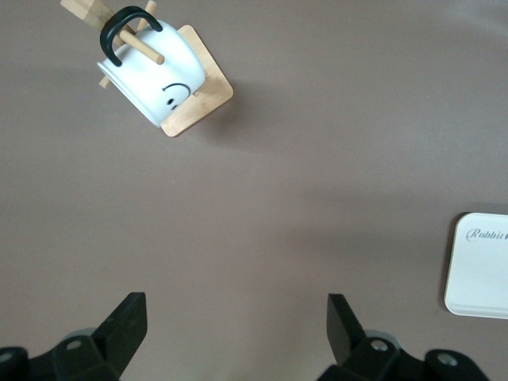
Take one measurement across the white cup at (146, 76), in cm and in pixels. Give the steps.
Physical span ≈ 9.0 cm
Opposite edges: (126, 97), (185, 40)
Span in the image = √((185 - 126)² + (97 - 40)²) = 82 px
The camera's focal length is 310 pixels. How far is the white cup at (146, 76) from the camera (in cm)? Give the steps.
Distance from the camera = focal length · physical span / span in the image = 310 · 9.0 / 82 = 34.0 cm
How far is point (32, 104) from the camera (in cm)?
62.8
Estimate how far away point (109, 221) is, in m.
0.65
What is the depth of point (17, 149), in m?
0.64
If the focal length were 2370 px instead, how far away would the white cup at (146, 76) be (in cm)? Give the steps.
Distance from the camera = focal length · physical span / span in the image = 2370 · 9.0 / 82 = 260.1 cm
